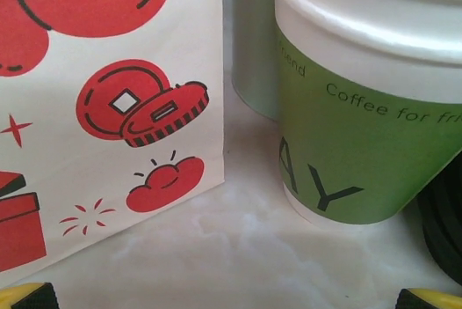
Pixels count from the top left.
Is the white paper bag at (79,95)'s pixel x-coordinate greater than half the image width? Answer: No.
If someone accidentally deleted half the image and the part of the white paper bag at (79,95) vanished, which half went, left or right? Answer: Left.
